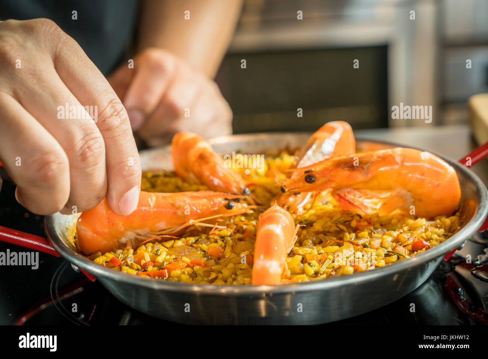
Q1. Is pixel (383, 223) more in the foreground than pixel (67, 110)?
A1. no

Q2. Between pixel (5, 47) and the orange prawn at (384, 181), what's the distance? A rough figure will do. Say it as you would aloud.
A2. twenty-three centimetres

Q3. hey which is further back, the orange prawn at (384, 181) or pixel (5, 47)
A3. the orange prawn at (384, 181)

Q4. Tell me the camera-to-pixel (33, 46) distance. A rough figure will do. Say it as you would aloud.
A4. twenty-nine centimetres

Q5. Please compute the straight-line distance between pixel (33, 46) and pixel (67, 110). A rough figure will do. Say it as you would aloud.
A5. three centimetres

